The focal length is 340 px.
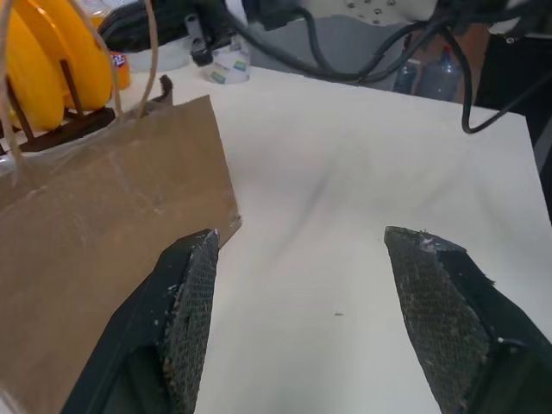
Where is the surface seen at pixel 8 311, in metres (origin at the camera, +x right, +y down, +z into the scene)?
(-0.130, 0.049, 0.163)

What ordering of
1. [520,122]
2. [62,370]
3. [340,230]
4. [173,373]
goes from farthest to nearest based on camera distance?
[520,122], [340,230], [62,370], [173,373]

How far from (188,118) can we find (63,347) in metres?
0.162

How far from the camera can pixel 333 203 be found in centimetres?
35.6

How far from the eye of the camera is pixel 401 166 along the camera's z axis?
423mm

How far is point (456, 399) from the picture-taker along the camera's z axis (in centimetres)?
6.7

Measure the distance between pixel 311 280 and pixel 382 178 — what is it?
7.20 inches

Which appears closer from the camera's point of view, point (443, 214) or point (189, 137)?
point (189, 137)

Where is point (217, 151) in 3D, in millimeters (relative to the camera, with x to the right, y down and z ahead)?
(-48, -46, 272)

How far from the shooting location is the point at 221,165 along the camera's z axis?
0.278 metres

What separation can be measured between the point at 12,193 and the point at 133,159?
6.9cm

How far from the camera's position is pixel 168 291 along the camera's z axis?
0.220 feet

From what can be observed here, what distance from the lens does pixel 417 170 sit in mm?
417

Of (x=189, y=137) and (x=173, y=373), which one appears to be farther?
(x=189, y=137)

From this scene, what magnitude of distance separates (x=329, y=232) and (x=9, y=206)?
0.786 ft

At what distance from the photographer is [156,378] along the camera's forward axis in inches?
2.37

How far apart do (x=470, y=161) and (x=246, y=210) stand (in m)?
0.303

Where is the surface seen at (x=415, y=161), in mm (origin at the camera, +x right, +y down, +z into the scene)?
(174, -61, 432)

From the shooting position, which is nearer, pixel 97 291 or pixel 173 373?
pixel 173 373

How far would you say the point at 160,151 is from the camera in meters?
0.234

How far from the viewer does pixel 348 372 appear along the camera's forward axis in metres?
0.217

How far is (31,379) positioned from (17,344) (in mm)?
20

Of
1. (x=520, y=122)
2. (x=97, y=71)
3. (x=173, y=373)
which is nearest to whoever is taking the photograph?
(x=173, y=373)
